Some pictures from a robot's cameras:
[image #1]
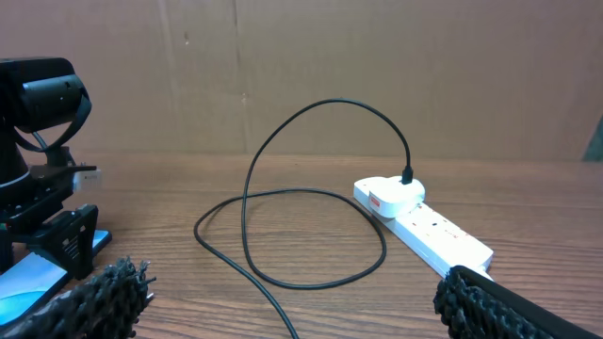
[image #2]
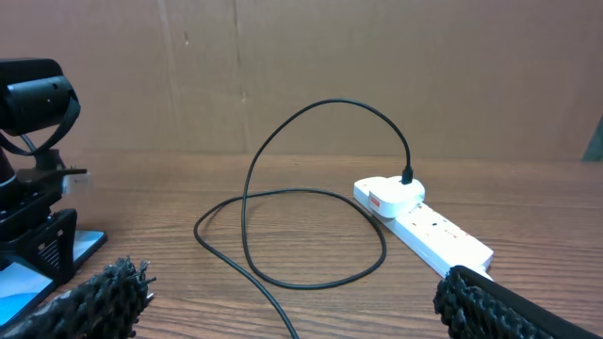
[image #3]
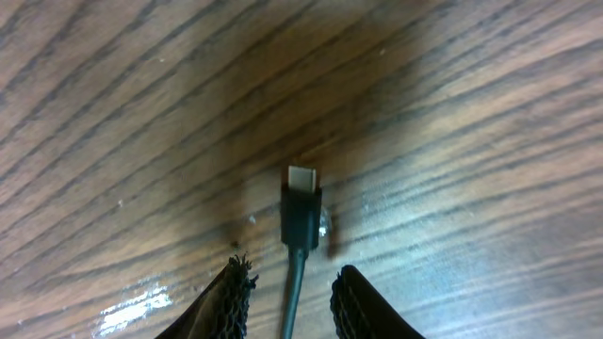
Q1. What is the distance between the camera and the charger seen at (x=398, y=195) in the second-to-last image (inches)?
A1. 15 inches

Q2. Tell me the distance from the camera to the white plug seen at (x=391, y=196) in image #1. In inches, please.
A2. 15 inches

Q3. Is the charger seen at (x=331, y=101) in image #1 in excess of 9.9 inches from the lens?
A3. Yes

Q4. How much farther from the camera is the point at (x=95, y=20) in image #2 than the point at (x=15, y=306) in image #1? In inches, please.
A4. 11 inches

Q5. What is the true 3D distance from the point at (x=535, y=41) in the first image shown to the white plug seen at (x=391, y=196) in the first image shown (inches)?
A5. 16 inches

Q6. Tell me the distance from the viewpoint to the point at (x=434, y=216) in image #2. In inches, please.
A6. 15 inches

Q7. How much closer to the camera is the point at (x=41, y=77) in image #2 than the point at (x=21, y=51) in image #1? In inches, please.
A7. 13 inches

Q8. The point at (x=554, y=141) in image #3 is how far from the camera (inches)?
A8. 3 inches

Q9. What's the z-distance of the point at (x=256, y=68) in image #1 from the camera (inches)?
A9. 23 inches

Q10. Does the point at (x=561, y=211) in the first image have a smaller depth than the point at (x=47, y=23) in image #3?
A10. No

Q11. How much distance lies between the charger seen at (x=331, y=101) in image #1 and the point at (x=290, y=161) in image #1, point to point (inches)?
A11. 6 inches

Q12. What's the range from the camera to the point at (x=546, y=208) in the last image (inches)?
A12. 4 inches

